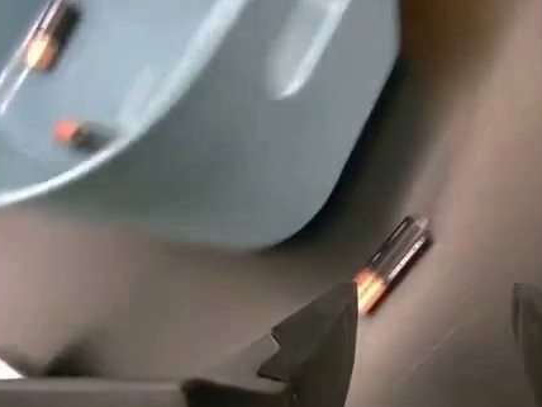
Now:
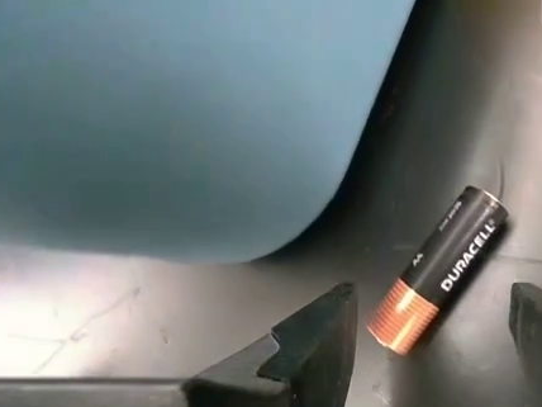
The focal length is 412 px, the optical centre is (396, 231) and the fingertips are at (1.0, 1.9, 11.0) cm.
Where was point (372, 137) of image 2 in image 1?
[348, 176]
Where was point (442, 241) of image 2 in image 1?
[391, 248]
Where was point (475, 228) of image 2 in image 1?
[412, 242]
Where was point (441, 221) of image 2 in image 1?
[391, 235]
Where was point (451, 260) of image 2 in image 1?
[397, 258]
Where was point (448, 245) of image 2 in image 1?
[395, 250]
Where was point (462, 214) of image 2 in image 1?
[406, 231]
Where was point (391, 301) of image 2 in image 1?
[358, 280]
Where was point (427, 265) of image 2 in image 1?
[382, 261]
